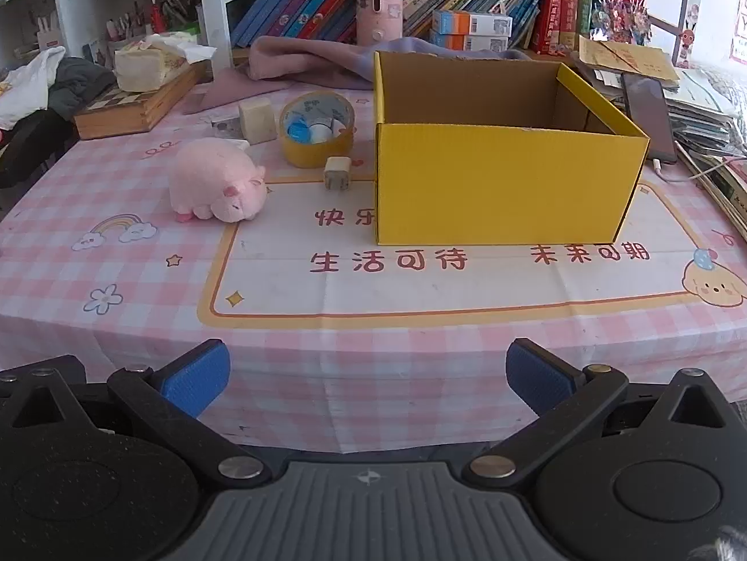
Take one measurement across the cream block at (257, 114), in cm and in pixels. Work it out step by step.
Real size ≈ 6.0 cm
Edges: (255, 98), (261, 143)
Apparent size = sqrt((261 - 255)^2 + (143 - 98)^2) = 45 px
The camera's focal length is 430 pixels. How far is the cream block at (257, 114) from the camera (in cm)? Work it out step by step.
Depth = focal length * real size / apparent size = 430 * 6.0 / 45 = 57.3 cm
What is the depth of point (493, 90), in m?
0.500
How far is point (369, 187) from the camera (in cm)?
46.1
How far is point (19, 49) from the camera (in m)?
0.893
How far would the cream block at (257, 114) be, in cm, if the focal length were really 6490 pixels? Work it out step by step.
Depth = focal length * real size / apparent size = 6490 * 6.0 / 45 = 865.3 cm
